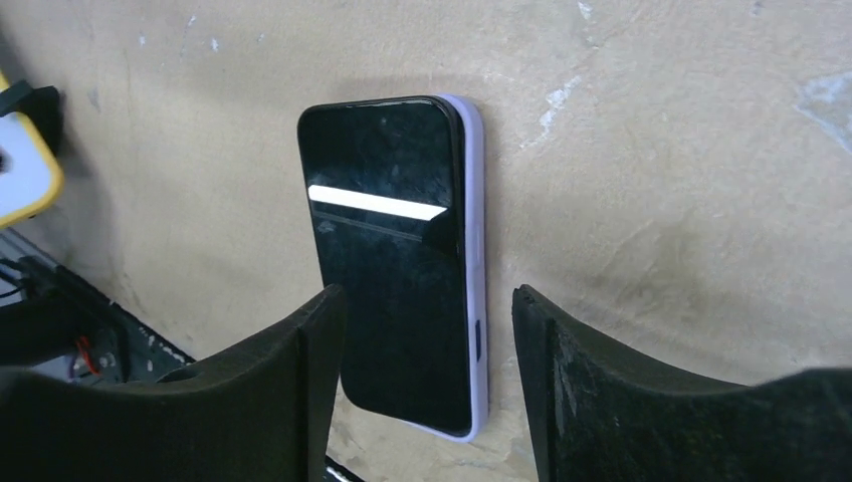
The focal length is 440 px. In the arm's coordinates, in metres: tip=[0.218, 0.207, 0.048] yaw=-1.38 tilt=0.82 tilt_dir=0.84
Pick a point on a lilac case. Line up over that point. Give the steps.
Lilac case: pixel (475, 241)
Where the gripper would land: (462, 274)
Gap right in the image: about 0.002 m
Gap up in the image: about 0.013 m
Image right, in the arm's axes = (cos(yaw), sin(yaw)) = (cos(-1.38), sin(-1.38)) = (0.190, -0.982)
Image up, in the arm's axes = (-sin(yaw), cos(yaw)) = (0.982, 0.190)
Move = gap right * image right + gap up * image up = 0.002 * (0.190, -0.982) + 0.013 * (0.982, 0.190) = (0.013, 0.001) m
New position = tip + move = (0.218, 0.207) + (0.013, 0.001) = (0.231, 0.208) m
Distance to move = sqrt(0.013^2 + 0.001^2) = 0.013 m
Lined up before moving (within 0.02 m)? 0.013 < 0.02, so yes
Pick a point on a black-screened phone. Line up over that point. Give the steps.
Black-screened phone: pixel (391, 260)
Where the gripper would land: (462, 274)
Gap right in the image: about -0.032 m
Gap up in the image: about 0.001 m
Image right, in the arm's axes = (cos(yaw), sin(yaw)) = (cos(-1.38), sin(-1.38)) = (0.190, -0.982)
Image up, in the arm's axes = (-sin(yaw), cos(yaw)) = (0.982, 0.190)
Move = gap right * image right + gap up * image up = -0.032 * (0.190, -0.982) + 0.001 * (0.982, 0.190) = (-0.005, 0.032) m
New position = tip + move = (0.218, 0.207) + (-0.005, 0.032) = (0.213, 0.239) m
Distance to move = sqrt((-0.005)^2 + 0.032^2) = 0.032 m
Lined up before moving (within 0.02 m)? 0.032 >= 0.02, so no
